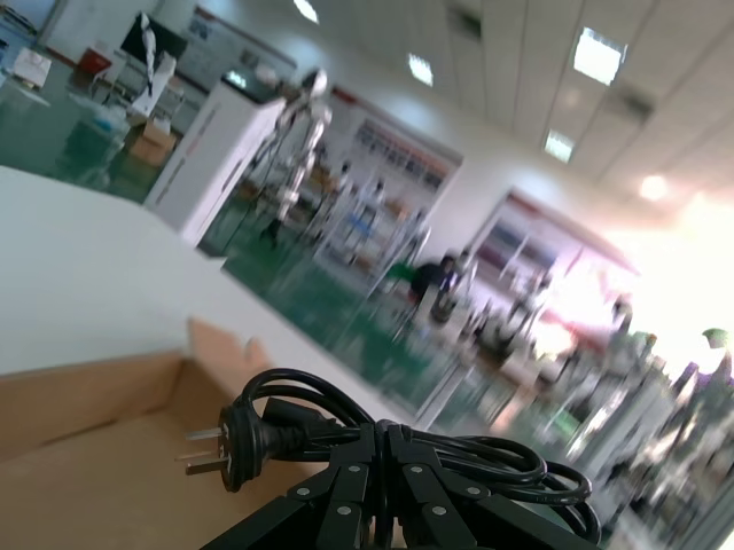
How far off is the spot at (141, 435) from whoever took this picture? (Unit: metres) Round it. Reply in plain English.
The picture puts the spot at (141, 435) at a depth of 0.3 m.
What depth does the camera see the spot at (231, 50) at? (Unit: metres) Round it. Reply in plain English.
Judging by eye, the spot at (231, 50) is 7.6 m from the camera.
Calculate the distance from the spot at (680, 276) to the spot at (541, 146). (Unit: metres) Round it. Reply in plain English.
The real-world distance between the spot at (680, 276) and the spot at (541, 146) is approximately 2.7 m.
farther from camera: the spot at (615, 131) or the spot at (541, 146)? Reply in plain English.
As for the spot at (615, 131) and the spot at (541, 146), the farther away is the spot at (541, 146).
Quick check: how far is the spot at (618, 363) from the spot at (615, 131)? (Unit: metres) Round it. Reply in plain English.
The straight-line distance between the spot at (618, 363) and the spot at (615, 131) is 3.4 m.
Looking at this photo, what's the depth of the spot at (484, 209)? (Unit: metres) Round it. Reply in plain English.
The spot at (484, 209) is at a depth of 6.8 m.
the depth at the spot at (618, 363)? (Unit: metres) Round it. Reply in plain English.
From the lens, the spot at (618, 363) is about 3.0 m away.
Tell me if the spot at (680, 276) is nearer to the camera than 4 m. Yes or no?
no
